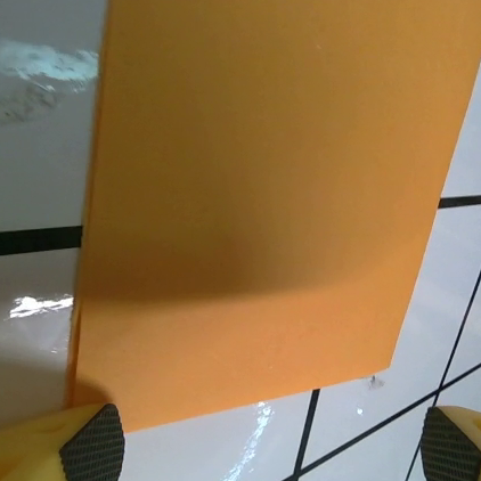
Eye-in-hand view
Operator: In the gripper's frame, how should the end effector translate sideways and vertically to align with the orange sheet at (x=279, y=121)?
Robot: Right: 0.1 centimeters / up: 5.6 centimeters
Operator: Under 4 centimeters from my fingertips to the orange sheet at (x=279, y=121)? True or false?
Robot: False
